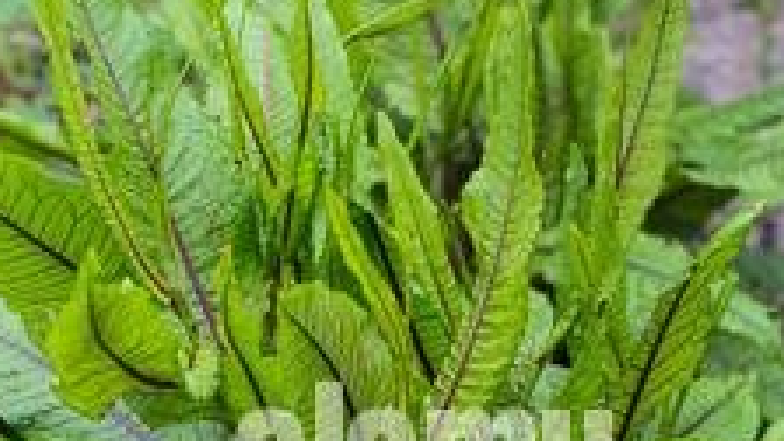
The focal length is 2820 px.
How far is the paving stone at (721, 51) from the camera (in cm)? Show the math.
Edges: (722, 13), (721, 101)
True size ≈ 17.9 cm
Apparent size = √((722 - 721)² + (101 - 13)²) = 88 px
Depth = focal length · true size / apparent size = 2820 · 17.9 / 88 = 573.6 cm
